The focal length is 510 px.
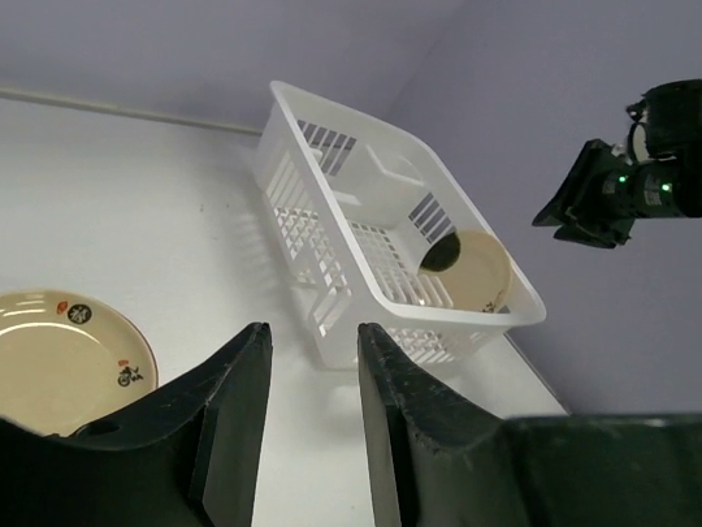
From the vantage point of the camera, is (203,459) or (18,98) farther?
(18,98)

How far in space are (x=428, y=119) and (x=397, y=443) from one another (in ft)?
3.34

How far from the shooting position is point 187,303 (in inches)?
21.20

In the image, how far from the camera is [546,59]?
86.1 centimetres

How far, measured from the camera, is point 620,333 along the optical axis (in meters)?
0.81

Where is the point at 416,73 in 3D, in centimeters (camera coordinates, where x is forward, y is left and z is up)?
(104.2, -13.2, 38.4)

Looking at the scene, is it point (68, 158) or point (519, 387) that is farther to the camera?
point (519, 387)

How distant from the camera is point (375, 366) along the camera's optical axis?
10.7 cm

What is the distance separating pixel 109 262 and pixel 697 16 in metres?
0.82

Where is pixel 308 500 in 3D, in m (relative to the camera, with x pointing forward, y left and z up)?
(0.452, 0.038, -0.214)

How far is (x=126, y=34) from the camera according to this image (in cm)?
68.6

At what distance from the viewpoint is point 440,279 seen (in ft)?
2.54

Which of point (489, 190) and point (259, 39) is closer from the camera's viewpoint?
point (259, 39)

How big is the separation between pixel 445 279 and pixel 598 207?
25.8 cm

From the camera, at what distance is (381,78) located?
1.02 m

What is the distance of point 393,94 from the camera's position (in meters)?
1.07

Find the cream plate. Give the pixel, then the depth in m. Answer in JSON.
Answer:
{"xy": [475, 270], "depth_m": 0.739}

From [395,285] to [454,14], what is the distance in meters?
0.55
